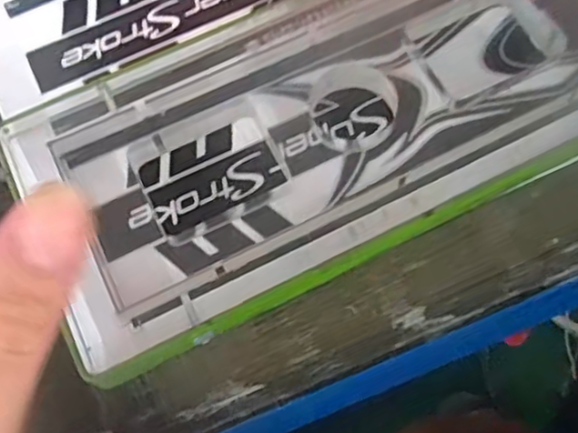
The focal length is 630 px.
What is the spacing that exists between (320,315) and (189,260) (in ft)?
0.208

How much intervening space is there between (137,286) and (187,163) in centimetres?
6.9

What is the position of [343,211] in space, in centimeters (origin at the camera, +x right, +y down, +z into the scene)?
(2.5, -0.2, 28.4)

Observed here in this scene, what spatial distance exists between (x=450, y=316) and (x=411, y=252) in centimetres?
3.4

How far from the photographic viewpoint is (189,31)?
34.8 centimetres

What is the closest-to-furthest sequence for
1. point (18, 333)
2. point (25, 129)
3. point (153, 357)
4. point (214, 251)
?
point (18, 333) → point (153, 357) → point (214, 251) → point (25, 129)

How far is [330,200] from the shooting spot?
28.9 centimetres

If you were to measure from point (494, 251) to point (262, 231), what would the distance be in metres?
0.106

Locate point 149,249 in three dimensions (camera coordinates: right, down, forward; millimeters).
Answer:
(-62, 15, 288)

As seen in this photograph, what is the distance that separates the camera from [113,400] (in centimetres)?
26.8

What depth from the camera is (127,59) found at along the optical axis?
0.342 m

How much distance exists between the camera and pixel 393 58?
314 millimetres

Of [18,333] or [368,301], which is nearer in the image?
[18,333]

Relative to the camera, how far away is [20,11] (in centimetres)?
35.5

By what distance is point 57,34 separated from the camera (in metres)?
0.352

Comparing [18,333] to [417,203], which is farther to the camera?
[417,203]

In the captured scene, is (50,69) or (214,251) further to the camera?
(50,69)

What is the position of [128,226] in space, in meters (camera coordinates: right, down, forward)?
(-0.073, 0.005, 0.293)

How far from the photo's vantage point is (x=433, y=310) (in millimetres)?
274

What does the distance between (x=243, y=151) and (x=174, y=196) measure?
40mm

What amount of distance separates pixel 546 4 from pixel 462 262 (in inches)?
5.59

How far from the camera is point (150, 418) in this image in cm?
26.5

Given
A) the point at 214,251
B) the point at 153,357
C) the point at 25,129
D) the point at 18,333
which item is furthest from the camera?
the point at 25,129
